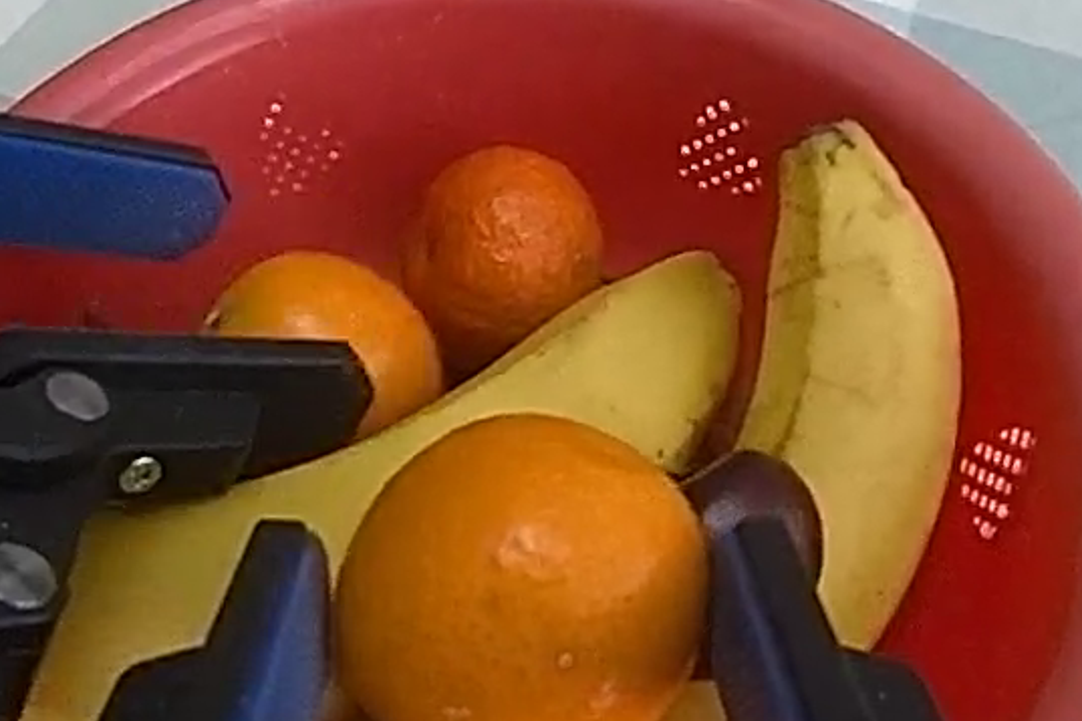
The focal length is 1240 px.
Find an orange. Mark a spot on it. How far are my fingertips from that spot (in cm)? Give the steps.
Where the fingertips would meet: at (524, 583), depth ≈ 12.9 cm
Orange: at (514, 611), depth ≈ 11.0 cm
Forward = object depth - fingertip depth = 11.0 - 12.9 = -1.9 cm
Right of the fingertips ≈ -0.1 cm
Down from the fingertips ≈ -0.3 cm
Total distance = √(forward² + right² + down²) = √((-1.9)² + (-0.1)² + (-0.3)²) = 1.9 cm
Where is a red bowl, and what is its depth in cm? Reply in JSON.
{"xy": [335, 85], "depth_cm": 22.3}
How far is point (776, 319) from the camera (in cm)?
18.5
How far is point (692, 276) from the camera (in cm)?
20.6
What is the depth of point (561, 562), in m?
0.112
